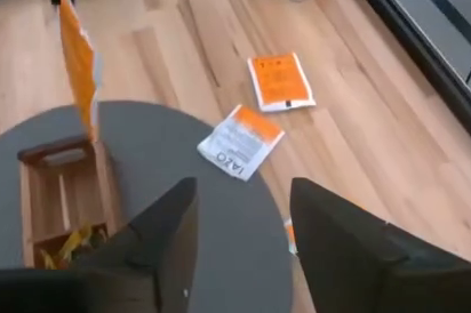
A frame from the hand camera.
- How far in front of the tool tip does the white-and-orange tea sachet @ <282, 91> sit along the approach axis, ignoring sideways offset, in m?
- 0.326 meters
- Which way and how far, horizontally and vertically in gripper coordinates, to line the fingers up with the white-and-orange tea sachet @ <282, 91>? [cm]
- 7.1 centimeters right, then 5.4 centimeters down
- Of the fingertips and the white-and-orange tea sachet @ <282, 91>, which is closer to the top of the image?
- the white-and-orange tea sachet @ <282, 91>
